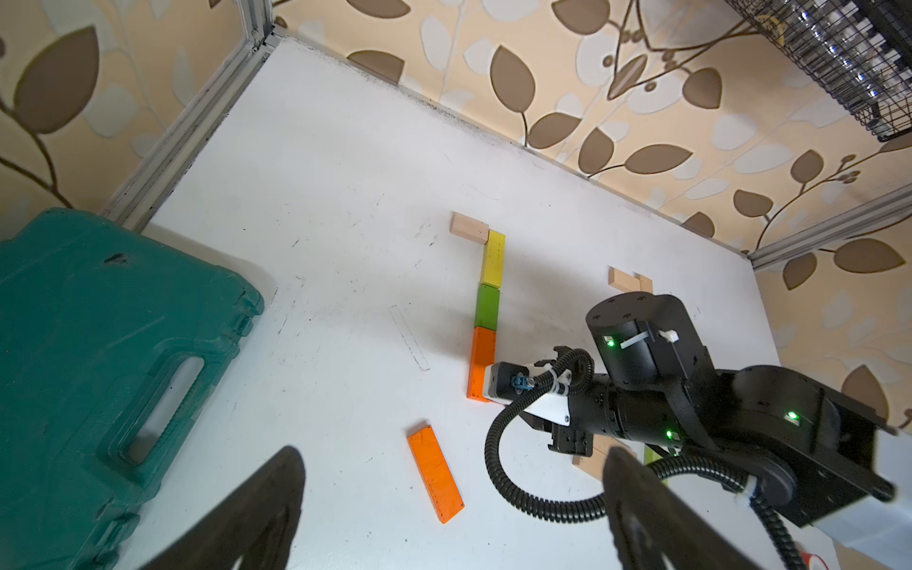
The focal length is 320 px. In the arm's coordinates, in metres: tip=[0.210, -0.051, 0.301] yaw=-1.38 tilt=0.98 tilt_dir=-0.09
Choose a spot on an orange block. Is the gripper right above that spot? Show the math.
Orange block: pixel (422, 442)
Going straight down, the gripper lands at: (350, 454)
Offset right in the picture ≈ 0.078 m
Offset up in the picture ≈ 0.011 m
Picture right, in the arm's axes = (cos(yaw), sin(yaw)) = (cos(-1.38), sin(-1.38)) = (0.190, -0.982)
Picture up, in the arm's axes = (-sin(yaw), cos(yaw)) = (0.982, 0.190)
Move = offset right × picture right + offset up × picture up = 0.078 × (0.190, -0.982) + 0.011 × (0.982, 0.190) = (0.026, -0.075) m
Goal = tip + move = (0.210, -0.051) + (0.026, -0.075) = (0.236, -0.126) m
Distance to move = √(0.026² + (-0.075)²) = 0.079 m
Lined up (within 0.02 m)? 0.079 ≥ 0.02, so no
